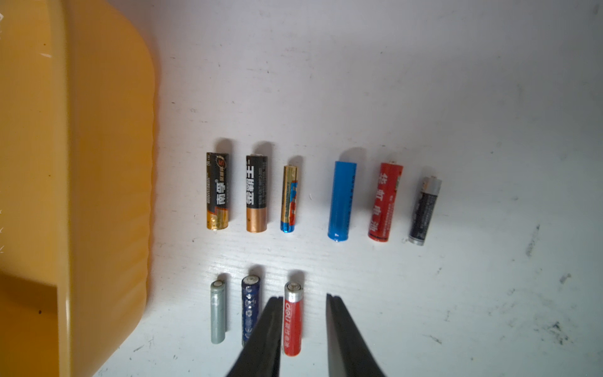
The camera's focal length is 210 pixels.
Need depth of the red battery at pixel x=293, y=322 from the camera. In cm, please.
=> Close to 14.7 centimeters.
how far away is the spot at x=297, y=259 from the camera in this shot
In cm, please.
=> Around 15.3 centimeters.
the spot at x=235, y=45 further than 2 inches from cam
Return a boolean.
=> True
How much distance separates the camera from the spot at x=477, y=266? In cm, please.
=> The depth is 14.6 centimeters.
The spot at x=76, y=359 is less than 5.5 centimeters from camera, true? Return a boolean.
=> False
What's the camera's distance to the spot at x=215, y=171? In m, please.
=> Depth: 0.136 meters.
